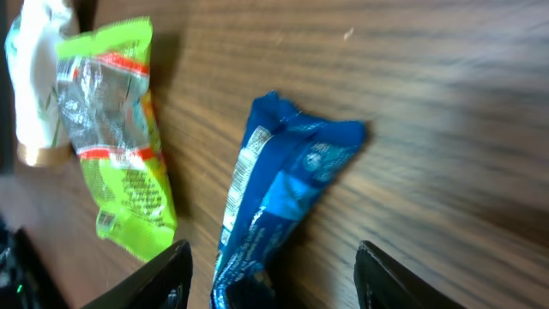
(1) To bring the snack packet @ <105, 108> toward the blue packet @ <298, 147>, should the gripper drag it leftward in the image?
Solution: No.
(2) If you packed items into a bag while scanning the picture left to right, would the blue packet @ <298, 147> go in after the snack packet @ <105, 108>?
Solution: Yes.
